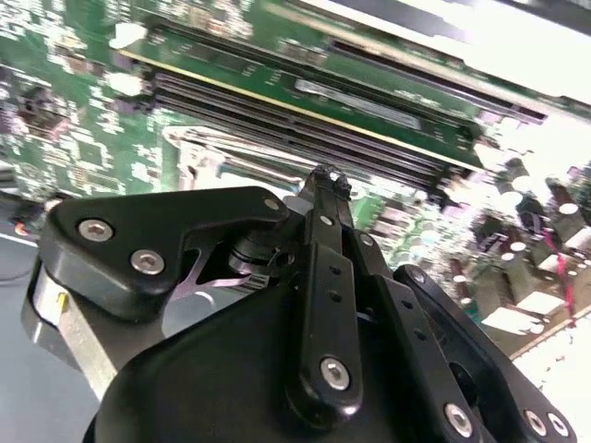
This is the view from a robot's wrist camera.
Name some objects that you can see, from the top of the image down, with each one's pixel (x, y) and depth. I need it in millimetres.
black memory slot: [156, 23]; 140 mm
black memory slot: [492, 103]; 136 mm
black memory slot: [249, 127]; 168 mm
green circuit board: [434, 133]; 138 mm
black memory slot: [425, 164]; 165 mm
red wire: [561, 261]; 168 mm

